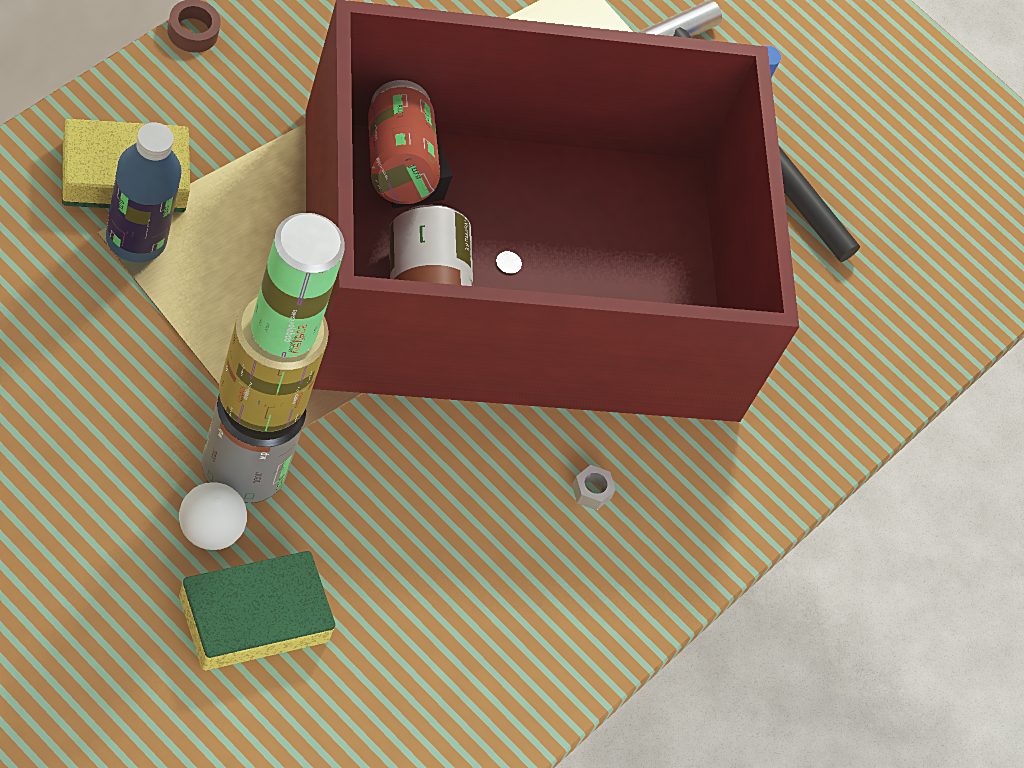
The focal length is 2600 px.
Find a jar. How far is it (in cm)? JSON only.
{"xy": [403, 143], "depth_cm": 227.3}
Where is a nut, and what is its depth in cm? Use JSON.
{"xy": [598, 479], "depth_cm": 230.6}
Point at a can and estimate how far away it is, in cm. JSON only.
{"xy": [266, 378], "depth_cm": 205.6}
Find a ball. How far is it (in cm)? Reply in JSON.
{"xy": [213, 516], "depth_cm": 215.0}
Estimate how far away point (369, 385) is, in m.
2.290
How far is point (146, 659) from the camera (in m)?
2.132
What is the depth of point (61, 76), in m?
2.933
